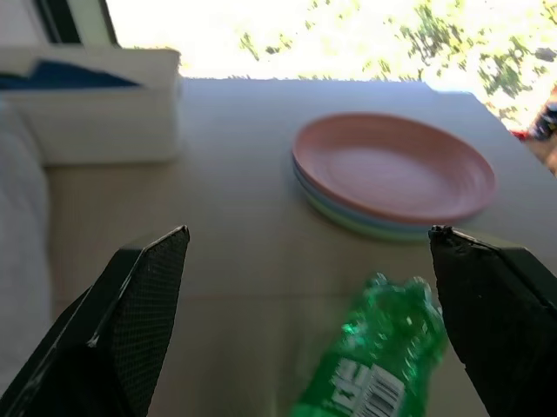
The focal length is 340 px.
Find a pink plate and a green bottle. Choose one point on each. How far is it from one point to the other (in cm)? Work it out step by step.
Pink plate: pixel (395, 168), depth ≈ 38.2 cm
Green bottle: pixel (374, 373), depth ≈ 18.1 cm
Offset in the image plane ≈ 15.5 cm
Depth offset = 38.2 - 18.1 = 20.1 cm
Straight-line distance = √(offset in the image plane² + depth offset²) = √(15.5² + 20.1²) = 25.4 cm
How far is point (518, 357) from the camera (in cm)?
6.3
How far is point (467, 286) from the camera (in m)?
0.080
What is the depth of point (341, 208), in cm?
30.5
